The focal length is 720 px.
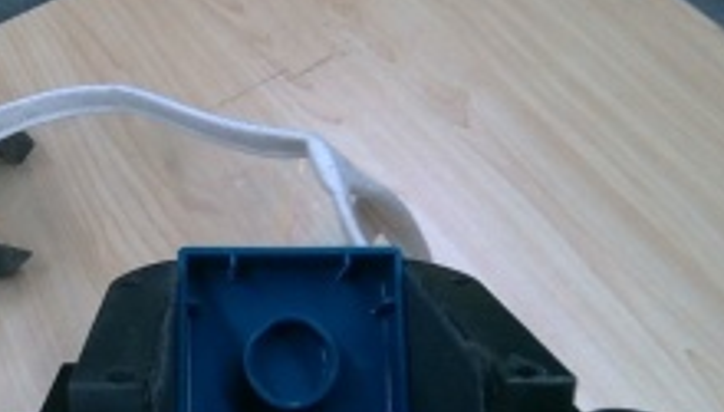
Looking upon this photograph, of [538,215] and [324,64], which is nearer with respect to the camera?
[538,215]

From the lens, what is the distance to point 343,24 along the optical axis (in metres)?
0.495

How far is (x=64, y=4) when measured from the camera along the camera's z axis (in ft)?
1.609

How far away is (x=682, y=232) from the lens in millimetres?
427

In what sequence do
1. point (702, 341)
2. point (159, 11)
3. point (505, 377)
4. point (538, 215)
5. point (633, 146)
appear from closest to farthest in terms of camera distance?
point (505, 377)
point (702, 341)
point (538, 215)
point (633, 146)
point (159, 11)

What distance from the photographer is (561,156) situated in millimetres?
449

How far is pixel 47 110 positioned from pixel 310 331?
0.186 m

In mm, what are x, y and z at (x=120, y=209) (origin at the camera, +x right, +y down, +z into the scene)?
(-142, 1, 405)

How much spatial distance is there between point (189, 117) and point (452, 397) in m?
0.151

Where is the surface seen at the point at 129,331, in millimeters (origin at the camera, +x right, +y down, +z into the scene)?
(-26, 14, 77)

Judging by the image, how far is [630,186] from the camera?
17.37 inches

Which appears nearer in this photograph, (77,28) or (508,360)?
(508,360)

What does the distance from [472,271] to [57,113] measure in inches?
9.49

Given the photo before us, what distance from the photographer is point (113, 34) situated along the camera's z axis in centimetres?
47.8

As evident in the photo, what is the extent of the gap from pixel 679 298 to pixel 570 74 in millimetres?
156

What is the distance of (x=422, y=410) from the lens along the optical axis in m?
0.089

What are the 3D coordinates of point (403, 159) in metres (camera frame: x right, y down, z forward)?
(0.022, -0.027, 0.439)

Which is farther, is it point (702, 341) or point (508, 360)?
point (702, 341)

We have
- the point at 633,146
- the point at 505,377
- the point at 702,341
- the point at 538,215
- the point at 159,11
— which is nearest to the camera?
the point at 505,377

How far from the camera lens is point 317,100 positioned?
18.08 inches

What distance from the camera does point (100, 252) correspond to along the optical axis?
389 mm

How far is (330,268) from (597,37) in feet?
1.458
